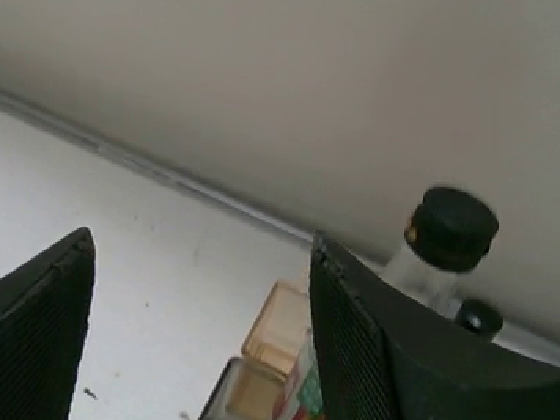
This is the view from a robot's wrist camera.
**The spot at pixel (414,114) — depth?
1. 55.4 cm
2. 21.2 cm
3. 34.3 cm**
1.

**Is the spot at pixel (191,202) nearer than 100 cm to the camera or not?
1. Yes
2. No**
1.

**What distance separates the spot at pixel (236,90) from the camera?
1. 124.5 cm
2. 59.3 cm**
2.

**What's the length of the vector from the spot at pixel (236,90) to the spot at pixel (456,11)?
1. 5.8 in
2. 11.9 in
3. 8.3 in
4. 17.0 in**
3.

